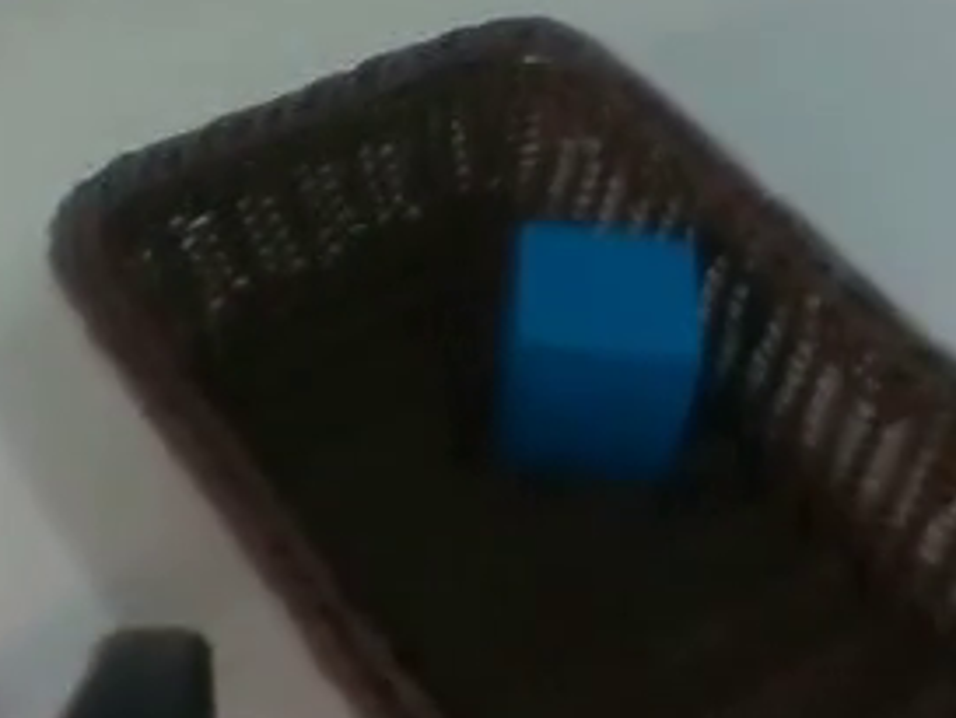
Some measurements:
The range from the camera to the basket is 60.3 centimeters.
The true width of the large blue block is 5.5 centimeters.
